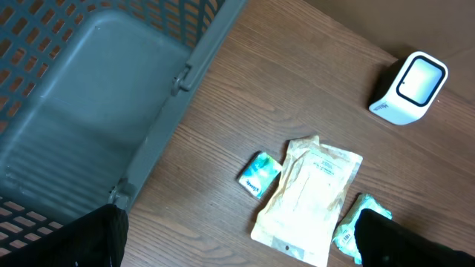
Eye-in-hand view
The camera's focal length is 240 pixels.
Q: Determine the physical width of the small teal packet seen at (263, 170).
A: About 50 mm, judging by the image.
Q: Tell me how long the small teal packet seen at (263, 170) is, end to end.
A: It's 74 mm long.
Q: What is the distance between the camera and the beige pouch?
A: Maybe 436 mm.
